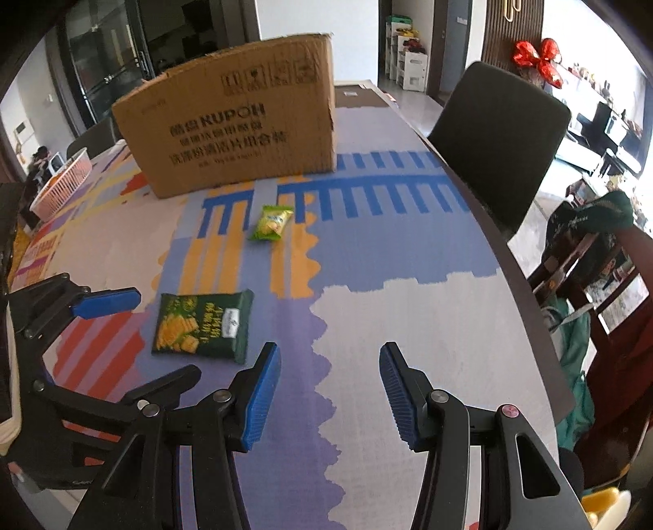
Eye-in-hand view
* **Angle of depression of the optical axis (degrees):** 55°
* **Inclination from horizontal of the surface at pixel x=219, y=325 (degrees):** 5°
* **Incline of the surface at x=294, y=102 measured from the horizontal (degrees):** 88°
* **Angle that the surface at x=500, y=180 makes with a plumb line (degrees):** 9°
